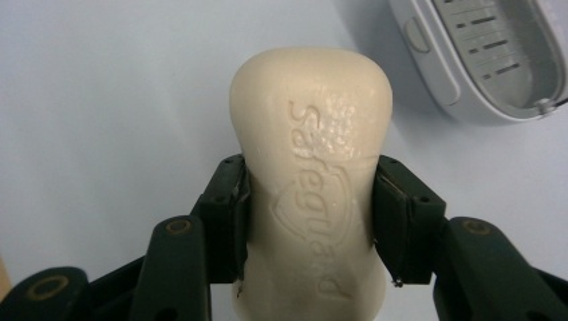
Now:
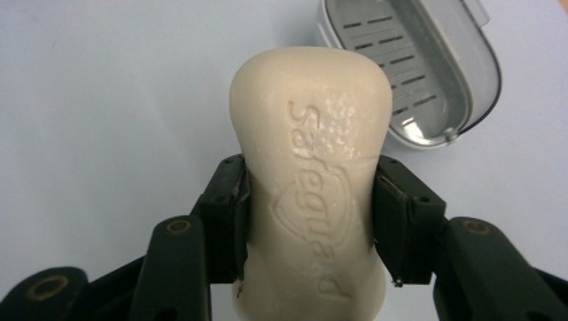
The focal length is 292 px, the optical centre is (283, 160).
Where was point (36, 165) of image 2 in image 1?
[65, 122]
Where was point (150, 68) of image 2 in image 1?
[192, 20]
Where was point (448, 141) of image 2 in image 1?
[542, 113]
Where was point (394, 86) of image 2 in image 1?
[475, 50]
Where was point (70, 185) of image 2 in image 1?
[101, 146]
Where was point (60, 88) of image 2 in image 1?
[92, 38]
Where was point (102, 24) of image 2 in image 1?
out of view
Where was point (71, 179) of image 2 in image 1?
[103, 141]
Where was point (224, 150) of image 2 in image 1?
hidden
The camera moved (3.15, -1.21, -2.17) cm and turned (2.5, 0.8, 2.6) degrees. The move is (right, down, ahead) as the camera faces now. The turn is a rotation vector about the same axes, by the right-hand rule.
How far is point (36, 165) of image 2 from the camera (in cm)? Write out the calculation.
Match in image 1: (65, 122)
Lens distortion: small
Corrected for the turn = (65, 122) rotated by (-2.5, -0.8, -2.6) degrees = (58, 145)
Disparity in x = 58 - 36 = 22 px
Pixels from centre = 58 - 283 = -225 px
Depth = (focal length × move right - pixels from centre × move ahead) / disparity = (292 × 3.15 - (-225) × (-2.17)) / 22 = (919.8 - 488.25) / 22 = 431.55 / 22 = 19.6 cm
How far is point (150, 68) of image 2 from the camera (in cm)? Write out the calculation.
Match in image 1: (192, 20)
Lens distortion: small
Corrected for the turn = (192, 20) rotated by (-2.5, -0.8, -2.6) degrees = (183, 39)
Disparity in x = 183 - 150 = 33 px
Pixels from centre = 183 - 283 = -100 px
Depth = (focal length × move right - pixels from centre × move ahead) / disparity = (292 × 3.15 - (-100) × (-2.17)) / 33 = (919.8 - 217) / 33 = 702.8 / 33 = 21.3 cm
